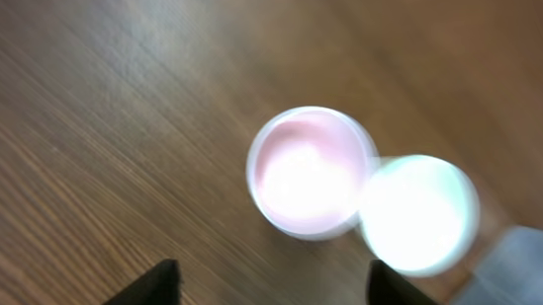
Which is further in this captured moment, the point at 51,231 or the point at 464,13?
the point at 464,13

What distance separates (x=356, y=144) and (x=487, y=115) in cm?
18.8

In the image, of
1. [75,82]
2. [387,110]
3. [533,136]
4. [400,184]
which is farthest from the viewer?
[533,136]

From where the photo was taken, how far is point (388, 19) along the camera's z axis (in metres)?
0.27

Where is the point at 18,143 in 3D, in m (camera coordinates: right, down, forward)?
(-0.184, -0.006, 0.234)

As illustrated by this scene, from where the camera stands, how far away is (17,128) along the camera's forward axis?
233mm

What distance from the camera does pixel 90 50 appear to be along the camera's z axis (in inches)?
9.36

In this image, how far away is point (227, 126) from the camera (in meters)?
0.26

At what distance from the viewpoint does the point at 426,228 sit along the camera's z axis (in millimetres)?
205

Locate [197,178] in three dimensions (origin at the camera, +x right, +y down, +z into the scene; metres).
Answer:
(-0.059, 0.021, 0.257)

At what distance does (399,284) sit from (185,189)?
0.681 ft

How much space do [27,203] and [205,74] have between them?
16.4 centimetres

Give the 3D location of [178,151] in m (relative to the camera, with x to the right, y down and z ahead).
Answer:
(-0.073, -0.001, 0.254)

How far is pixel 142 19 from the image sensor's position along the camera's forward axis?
0.793 ft

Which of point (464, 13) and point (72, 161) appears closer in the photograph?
point (72, 161)

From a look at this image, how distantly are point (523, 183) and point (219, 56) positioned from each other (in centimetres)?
31.3

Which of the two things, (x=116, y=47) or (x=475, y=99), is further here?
(x=475, y=99)

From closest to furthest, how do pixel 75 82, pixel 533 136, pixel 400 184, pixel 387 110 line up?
pixel 400 184, pixel 75 82, pixel 387 110, pixel 533 136

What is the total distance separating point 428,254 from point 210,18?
0.23m

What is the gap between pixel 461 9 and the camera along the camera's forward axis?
11.10 inches

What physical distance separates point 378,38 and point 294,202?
0.17 meters

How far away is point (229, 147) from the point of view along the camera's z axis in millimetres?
260

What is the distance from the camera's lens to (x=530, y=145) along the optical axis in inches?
12.06
